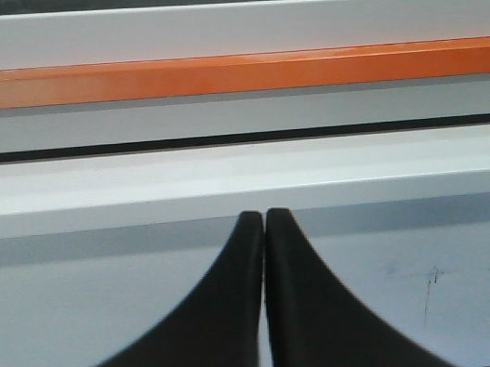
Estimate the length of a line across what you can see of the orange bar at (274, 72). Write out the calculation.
True span ≈ 2.5 cm
Endpoints: (273, 53), (275, 88)
Apparent span = √((275 - 273)² + (88 - 53)²) = 35 px
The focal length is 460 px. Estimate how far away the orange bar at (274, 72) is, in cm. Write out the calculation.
Distance from the camera = focal length · true span / apparent span = 460 · 2.5 / 35 = 32.9 cm
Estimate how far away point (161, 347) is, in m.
0.06
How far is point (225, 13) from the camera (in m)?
0.32
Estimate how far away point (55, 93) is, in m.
0.31
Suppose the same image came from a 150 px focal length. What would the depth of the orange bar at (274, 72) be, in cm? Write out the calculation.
Distance from the camera = focal length · true span / apparent span = 150 · 2.5 / 35 = 10.7 cm
